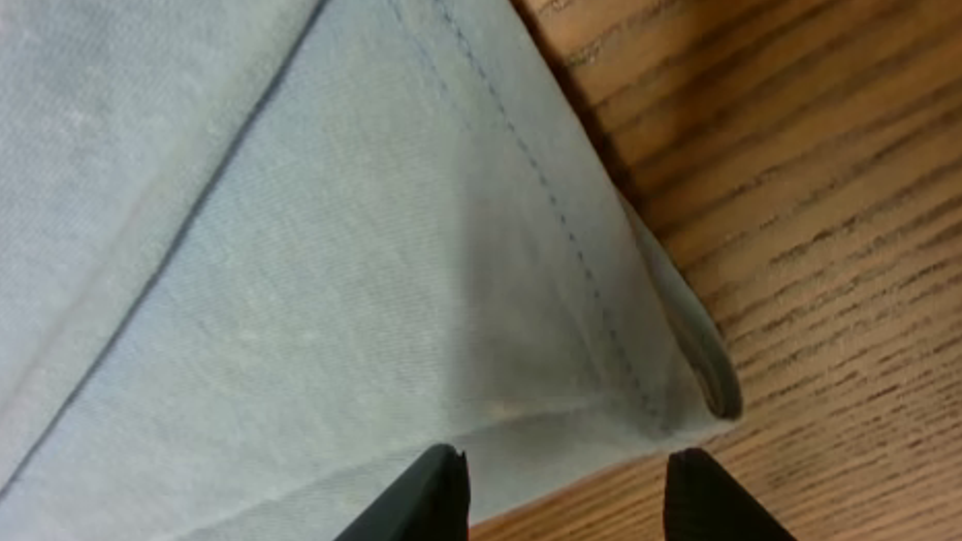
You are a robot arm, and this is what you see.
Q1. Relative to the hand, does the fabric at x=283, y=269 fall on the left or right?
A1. left

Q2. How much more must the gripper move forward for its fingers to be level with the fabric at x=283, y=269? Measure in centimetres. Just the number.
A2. 3.8

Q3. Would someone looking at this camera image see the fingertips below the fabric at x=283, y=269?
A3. yes

